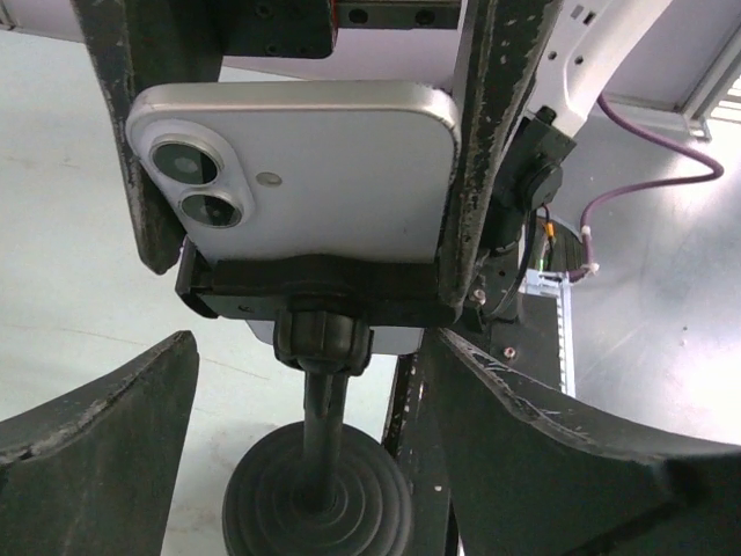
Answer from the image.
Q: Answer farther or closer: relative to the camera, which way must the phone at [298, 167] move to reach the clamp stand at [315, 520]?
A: farther
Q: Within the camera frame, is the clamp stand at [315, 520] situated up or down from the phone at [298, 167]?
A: down
